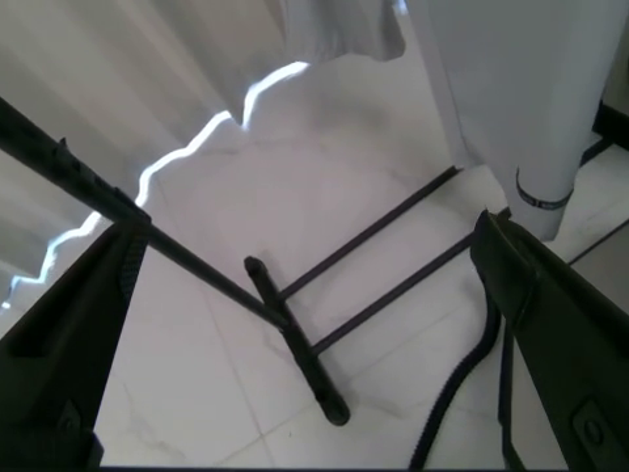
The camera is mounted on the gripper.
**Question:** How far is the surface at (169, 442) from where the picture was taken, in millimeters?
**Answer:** 832 mm

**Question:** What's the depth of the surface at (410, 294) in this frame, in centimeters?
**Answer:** 81.0 cm

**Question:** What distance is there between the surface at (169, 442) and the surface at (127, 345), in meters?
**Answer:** 0.261 m

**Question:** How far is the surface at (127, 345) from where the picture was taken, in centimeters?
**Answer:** 97.3 cm

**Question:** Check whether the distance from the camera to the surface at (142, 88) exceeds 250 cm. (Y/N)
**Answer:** N

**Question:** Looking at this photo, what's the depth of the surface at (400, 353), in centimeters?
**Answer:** 76.8 cm

